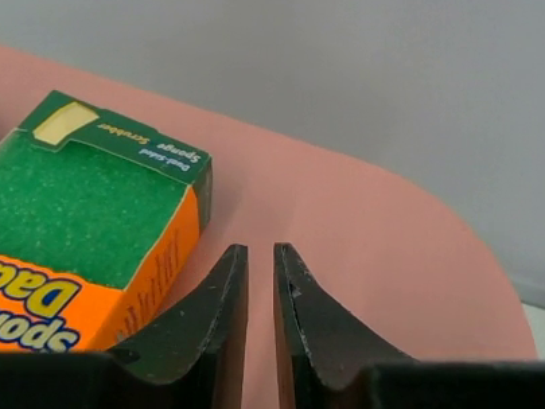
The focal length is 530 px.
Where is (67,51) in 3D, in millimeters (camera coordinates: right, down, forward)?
(-215, -161, 545)

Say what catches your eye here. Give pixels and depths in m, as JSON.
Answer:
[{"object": "top board", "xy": [381, 244], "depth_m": 0.233}, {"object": "green-and-orange pack", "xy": [58, 224], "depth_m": 0.169}]

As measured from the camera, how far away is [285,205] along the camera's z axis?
238mm

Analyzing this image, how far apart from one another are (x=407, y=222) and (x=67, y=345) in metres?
0.153

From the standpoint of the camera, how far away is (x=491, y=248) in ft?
1.991

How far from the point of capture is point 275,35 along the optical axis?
1.492 feet

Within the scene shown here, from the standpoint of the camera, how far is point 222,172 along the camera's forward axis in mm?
244

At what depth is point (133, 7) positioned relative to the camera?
1.557 ft

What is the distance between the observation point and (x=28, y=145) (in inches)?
7.24

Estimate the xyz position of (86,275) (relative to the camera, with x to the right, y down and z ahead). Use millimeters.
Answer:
(-56, 21, 161)

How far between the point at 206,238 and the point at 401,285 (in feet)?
0.277

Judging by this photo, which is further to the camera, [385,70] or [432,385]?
[385,70]

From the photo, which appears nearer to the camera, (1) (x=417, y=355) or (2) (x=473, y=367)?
(2) (x=473, y=367)

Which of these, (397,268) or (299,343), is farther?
(397,268)

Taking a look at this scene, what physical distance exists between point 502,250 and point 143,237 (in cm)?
53.5

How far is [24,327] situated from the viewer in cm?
15.0

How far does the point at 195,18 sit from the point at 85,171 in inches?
12.72

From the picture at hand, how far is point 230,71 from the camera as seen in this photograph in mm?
504
